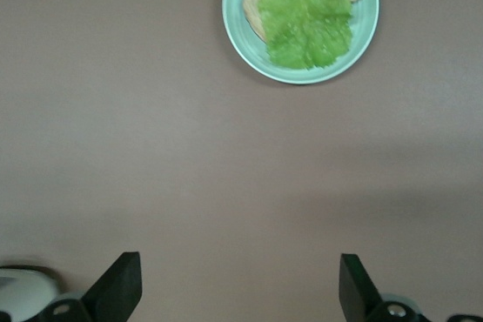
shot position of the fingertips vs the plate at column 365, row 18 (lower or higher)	Lower.
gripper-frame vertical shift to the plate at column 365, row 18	Up 20.2 centimetres.
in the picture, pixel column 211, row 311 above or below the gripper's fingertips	Below.
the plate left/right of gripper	Right.
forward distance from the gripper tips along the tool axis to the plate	28.6 centimetres.
